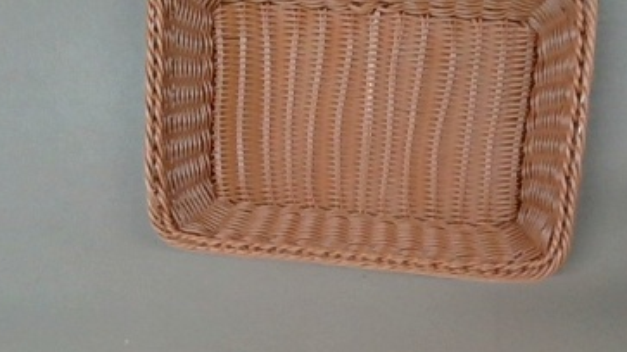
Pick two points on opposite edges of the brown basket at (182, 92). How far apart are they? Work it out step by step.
Real size ~ 34.3 cm
Edge pixels: (148, 90), (585, 126)
Apparent size = sqrt((585 - 148)**2 + (126 - 90)**2) = 438 px
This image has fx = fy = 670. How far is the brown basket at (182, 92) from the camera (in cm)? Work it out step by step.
Depth = focal length * real size / apparent size = 670 * 34.3 / 438 = 52.5 cm
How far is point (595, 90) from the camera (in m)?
0.569
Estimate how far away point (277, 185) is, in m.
0.595
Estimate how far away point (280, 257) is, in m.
0.550
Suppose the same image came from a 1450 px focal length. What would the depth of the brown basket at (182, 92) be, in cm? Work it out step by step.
Depth = focal length * real size / apparent size = 1450 * 34.3 / 438 = 113.6 cm
